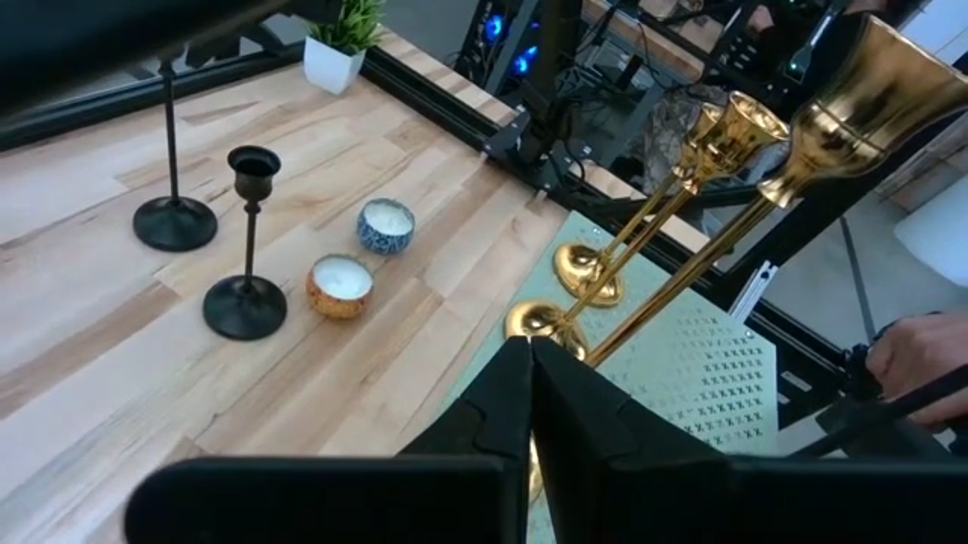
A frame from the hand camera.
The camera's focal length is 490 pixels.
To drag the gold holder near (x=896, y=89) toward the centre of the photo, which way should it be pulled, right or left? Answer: Left
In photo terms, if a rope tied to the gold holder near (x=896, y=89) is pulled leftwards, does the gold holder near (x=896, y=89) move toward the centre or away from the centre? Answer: Toward the centre
